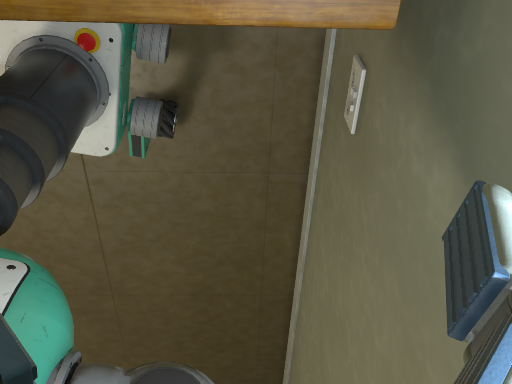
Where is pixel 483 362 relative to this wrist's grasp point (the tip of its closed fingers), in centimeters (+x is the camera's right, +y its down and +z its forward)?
(4.3, 3.4, -4.8)

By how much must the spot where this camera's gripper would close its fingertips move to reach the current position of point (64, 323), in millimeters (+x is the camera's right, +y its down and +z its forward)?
(-161, 118, 273)

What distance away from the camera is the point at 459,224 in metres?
0.132

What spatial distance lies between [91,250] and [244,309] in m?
0.669

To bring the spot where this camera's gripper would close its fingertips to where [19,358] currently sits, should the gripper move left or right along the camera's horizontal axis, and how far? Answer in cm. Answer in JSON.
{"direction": "left", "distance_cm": 2.7}

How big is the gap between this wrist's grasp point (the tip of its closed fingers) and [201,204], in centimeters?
150.0

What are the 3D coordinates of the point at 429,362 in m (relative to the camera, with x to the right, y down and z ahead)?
(0.229, 0.225, 0.612)

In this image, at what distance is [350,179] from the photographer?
103.7 centimetres

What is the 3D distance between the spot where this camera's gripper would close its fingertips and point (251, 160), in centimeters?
139.0

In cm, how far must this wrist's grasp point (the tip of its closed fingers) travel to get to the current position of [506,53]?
42.0

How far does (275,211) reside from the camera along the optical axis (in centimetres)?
164.3

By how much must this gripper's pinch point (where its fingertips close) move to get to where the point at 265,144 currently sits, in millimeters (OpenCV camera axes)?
(34, -147, 1352)

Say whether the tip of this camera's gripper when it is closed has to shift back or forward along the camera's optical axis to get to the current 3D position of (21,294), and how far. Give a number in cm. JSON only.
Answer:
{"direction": "forward", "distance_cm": 26.8}

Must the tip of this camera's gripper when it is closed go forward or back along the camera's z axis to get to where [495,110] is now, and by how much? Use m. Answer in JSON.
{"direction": "forward", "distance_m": 0.335}

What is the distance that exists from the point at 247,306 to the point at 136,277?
1.553 ft

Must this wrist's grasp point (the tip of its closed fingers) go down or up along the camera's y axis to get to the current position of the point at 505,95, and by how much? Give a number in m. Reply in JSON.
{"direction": "up", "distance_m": 0.088}

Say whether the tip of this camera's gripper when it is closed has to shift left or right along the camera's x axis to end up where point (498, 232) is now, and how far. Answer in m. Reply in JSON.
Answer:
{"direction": "right", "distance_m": 0.061}

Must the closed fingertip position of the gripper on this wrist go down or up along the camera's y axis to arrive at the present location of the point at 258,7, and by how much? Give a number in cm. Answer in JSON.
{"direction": "up", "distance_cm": 19.7}

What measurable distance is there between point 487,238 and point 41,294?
389 millimetres

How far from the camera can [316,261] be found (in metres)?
1.454
